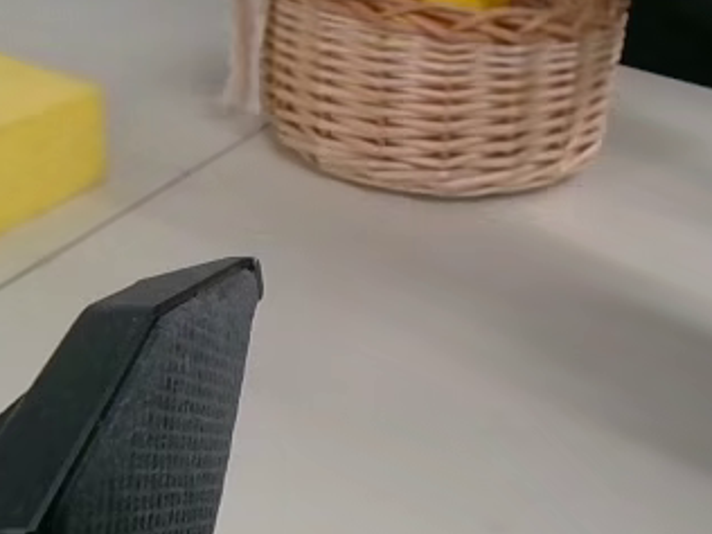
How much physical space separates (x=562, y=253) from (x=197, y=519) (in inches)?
13.90

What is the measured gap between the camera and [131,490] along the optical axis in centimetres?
7.3

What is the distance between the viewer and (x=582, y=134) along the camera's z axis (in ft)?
1.54

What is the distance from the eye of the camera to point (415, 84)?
1.384 ft

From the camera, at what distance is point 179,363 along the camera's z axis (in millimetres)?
82

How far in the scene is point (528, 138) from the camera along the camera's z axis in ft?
1.46

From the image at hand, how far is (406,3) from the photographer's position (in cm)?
40.7

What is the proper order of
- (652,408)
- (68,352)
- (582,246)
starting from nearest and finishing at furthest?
(68,352) → (652,408) → (582,246)

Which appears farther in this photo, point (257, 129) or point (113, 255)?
point (257, 129)

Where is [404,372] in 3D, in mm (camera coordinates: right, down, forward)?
(19, 40, 338)

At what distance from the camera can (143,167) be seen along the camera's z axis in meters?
0.46

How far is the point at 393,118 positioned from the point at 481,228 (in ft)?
0.23

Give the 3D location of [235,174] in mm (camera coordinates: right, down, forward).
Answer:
(-59, -47, 457)

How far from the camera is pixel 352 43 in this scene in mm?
422

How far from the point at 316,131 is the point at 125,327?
15.23 inches

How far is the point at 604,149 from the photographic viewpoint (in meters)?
0.53

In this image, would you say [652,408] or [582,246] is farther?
[582,246]

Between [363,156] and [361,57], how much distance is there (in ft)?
0.17

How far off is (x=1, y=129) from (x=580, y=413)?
0.855 ft

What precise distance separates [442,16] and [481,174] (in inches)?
3.32

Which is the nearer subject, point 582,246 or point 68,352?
point 68,352

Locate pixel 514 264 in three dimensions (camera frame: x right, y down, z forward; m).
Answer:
(0.074, -0.001, 0.407)

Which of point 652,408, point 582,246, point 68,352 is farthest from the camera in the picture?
point 582,246
